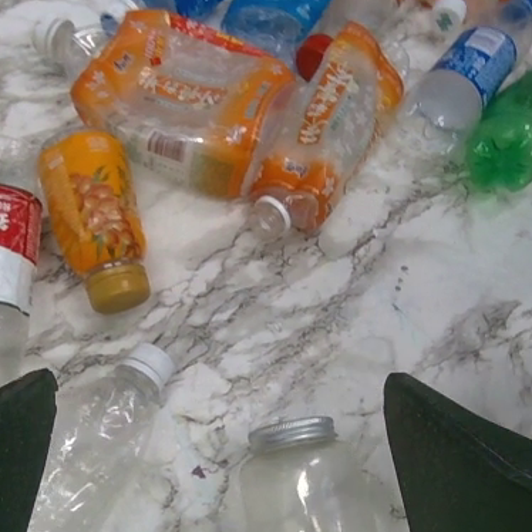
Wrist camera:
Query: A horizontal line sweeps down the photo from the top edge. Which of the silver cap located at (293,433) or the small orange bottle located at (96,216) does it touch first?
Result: The small orange bottle
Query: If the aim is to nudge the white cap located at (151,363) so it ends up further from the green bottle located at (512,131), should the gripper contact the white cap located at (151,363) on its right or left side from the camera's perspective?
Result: Right
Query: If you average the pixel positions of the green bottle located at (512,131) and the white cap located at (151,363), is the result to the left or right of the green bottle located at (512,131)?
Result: Left
